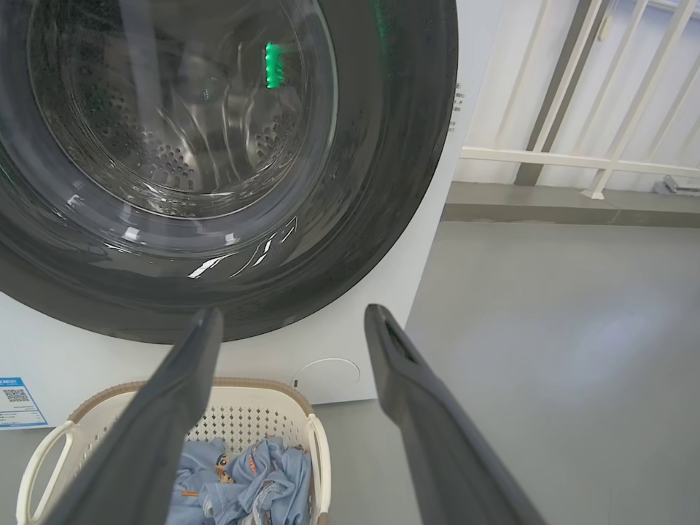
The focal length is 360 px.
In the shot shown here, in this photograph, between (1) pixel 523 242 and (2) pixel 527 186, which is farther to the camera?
(2) pixel 527 186

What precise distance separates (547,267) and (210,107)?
3.603ft

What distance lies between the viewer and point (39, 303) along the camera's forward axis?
0.32 m

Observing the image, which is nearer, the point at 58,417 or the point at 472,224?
the point at 58,417

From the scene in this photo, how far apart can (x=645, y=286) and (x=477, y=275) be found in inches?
20.32

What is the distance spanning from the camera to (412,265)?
463 mm

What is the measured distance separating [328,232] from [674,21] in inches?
65.91

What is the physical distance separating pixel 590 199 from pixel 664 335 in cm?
81.7

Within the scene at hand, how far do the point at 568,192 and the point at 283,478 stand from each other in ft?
5.64

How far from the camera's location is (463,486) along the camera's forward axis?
0.06 meters

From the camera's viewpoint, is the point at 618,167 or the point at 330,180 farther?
the point at 618,167

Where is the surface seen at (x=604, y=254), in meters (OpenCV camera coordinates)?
(0.835, -0.025, 1.283)

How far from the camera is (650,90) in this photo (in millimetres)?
1409

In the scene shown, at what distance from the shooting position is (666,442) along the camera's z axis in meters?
0.66

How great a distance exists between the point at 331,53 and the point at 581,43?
4.695ft

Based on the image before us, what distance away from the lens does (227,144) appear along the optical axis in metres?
0.37

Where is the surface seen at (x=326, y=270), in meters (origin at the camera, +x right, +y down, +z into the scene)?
(-0.025, 0.010, 0.373)

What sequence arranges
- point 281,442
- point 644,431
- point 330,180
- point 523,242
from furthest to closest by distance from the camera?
point 523,242
point 644,431
point 281,442
point 330,180

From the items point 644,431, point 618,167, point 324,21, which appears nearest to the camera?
point 324,21

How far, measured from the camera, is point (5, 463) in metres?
0.42

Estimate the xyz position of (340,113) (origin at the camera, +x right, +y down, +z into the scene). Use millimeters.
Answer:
(-9, -132, 319)

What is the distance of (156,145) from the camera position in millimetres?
352

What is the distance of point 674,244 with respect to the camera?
4.729ft
